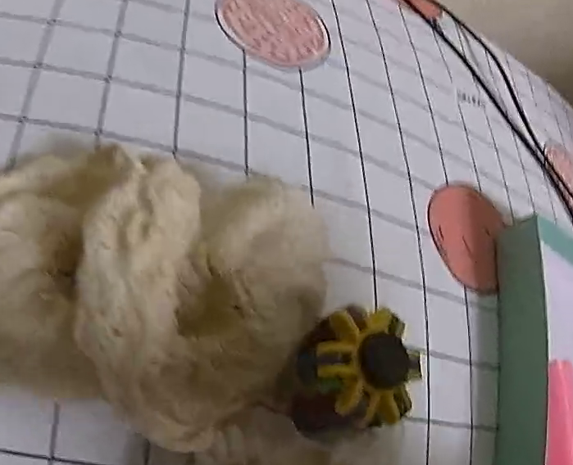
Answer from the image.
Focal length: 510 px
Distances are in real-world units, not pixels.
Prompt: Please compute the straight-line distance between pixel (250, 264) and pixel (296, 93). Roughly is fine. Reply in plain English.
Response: Pixel (250, 264) and pixel (296, 93) are 0.12 m apart.

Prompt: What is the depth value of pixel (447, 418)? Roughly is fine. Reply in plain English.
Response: From the viewpoint of this photo, pixel (447, 418) is 0.19 m away.

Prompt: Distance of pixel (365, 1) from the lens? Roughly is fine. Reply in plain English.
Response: The camera sees pixel (365, 1) at a depth of 0.30 m.

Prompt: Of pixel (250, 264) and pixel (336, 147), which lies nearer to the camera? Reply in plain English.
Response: Weighing pixel (250, 264) against pixel (336, 147) for camera distance, the nearer is pixel (250, 264).

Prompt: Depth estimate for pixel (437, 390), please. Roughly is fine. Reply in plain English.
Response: Measured from the camera, pixel (437, 390) is 0.19 m away.

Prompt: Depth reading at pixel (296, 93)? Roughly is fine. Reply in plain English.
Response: The camera is separated from pixel (296, 93) by 0.22 m.

